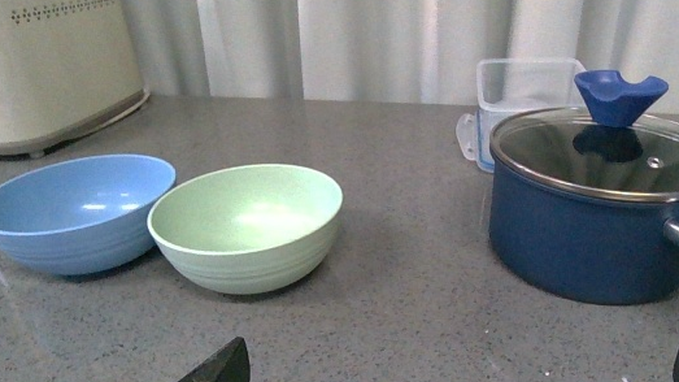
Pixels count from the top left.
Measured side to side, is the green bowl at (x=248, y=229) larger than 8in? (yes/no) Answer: No.
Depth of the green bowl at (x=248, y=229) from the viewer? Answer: 43.1cm.
